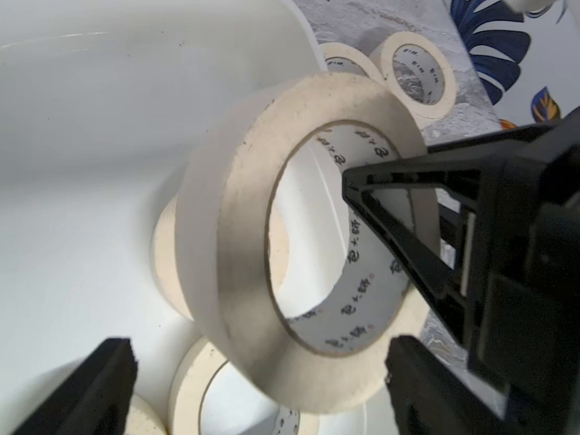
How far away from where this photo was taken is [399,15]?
19.35 inches

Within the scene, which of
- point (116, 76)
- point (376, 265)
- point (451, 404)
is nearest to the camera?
point (451, 404)

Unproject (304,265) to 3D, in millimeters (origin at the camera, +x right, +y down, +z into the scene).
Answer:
(12, 42, 364)

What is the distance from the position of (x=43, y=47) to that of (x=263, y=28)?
0.674 ft

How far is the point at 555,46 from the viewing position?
50.5 centimetres

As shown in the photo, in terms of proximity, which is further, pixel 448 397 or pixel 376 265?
pixel 376 265

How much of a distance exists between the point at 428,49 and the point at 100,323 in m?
0.468

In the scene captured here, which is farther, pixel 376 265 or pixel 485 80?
pixel 485 80

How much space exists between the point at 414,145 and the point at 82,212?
0.873 ft

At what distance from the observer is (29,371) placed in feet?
0.860

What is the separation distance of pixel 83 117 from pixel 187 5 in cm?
13.7

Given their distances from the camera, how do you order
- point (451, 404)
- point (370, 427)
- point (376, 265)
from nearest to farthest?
1. point (451, 404)
2. point (376, 265)
3. point (370, 427)

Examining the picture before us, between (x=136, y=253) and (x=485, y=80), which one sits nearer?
(x=136, y=253)

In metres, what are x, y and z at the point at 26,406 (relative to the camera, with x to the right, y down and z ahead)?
(-0.189, 0.124, 0.259)

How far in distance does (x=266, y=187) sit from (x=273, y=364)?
0.062 m

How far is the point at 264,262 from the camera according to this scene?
0.127 m

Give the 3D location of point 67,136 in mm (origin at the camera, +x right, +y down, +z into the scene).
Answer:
(-197, -67, 291)

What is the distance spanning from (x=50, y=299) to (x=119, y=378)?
23.0cm

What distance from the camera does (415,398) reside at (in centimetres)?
9.2

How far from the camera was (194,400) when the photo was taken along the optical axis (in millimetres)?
274

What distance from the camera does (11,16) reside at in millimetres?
250

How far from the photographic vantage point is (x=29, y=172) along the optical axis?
0.276 metres

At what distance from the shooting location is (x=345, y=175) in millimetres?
165
